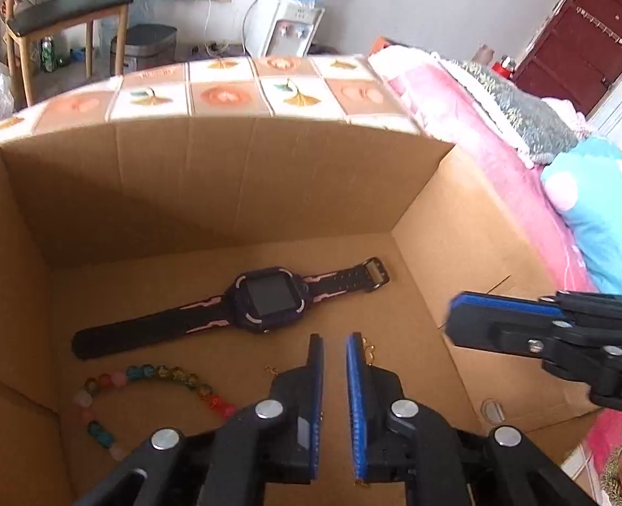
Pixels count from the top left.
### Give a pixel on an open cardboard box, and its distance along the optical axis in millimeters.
(178, 189), 183mm

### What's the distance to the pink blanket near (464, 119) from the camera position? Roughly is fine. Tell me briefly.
465mm, roughly.

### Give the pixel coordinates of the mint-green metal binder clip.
This photo doesn't show any mint-green metal binder clip.

